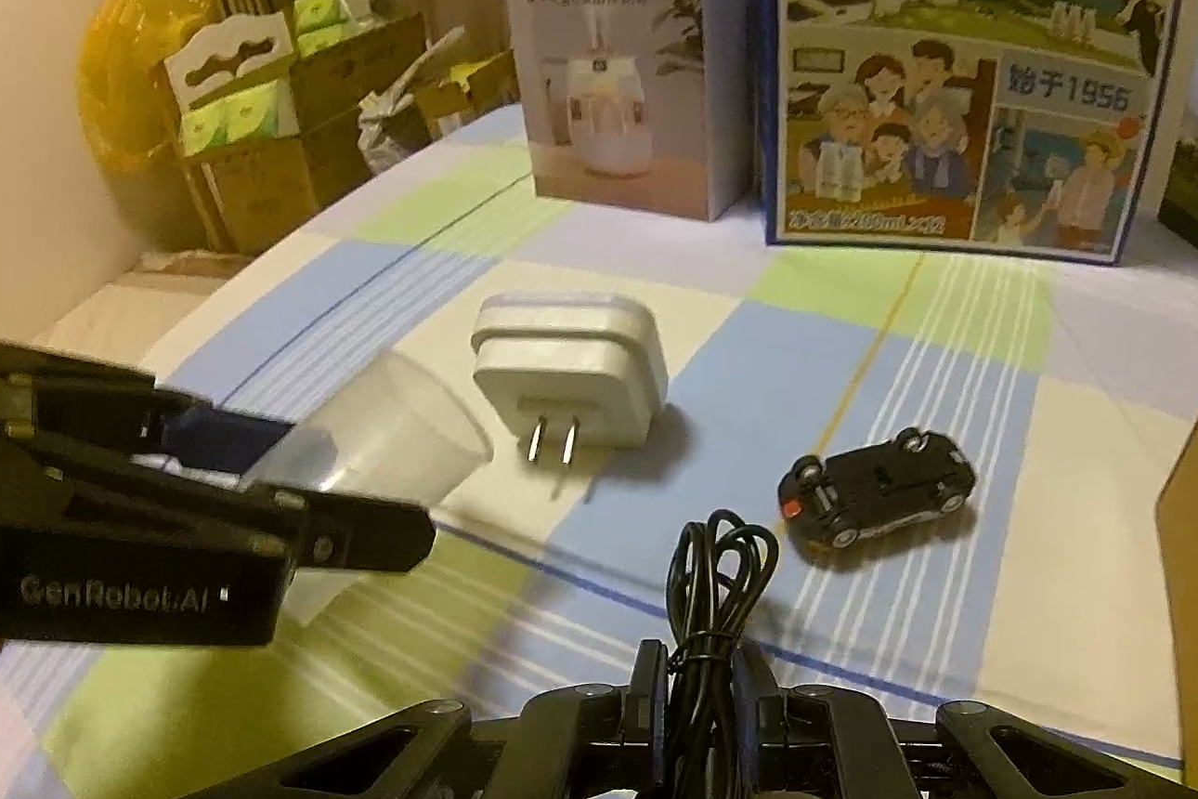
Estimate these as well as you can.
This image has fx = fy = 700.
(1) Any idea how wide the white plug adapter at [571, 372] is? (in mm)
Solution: I'd put it at 66 millimetres.
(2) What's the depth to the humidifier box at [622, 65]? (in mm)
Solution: Estimated at 332 millimetres.
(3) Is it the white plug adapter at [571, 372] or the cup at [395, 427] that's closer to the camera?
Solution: The closer one is the cup.
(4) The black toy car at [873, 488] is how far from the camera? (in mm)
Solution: 217 millimetres or so.
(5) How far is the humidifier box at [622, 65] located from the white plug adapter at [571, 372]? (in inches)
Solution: About 9.1 inches apart.
